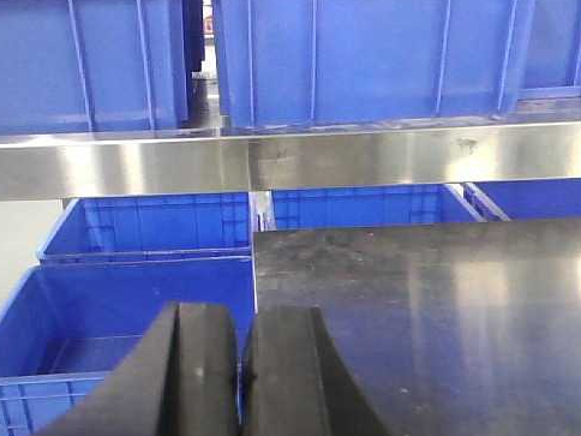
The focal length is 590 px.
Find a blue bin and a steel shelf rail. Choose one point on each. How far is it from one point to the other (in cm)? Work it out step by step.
Blue bin: pixel (328, 37), depth: about 62.8 cm
Steel shelf rail: pixel (533, 144), depth: about 58.8 cm
Gap across the image: about 22.8 cm
Depth gap = 62.8 - 58.8 = 4.0 cm
Distance = sqrt(gap across the image^2 + depth gap^2) = sqrt(22.8^2 + 4.0^2) = 23.1 cm
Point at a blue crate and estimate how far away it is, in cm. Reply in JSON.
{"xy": [72, 320], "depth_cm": 110.6}
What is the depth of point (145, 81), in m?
0.615
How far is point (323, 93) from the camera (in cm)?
65.5
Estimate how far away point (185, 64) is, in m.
0.694
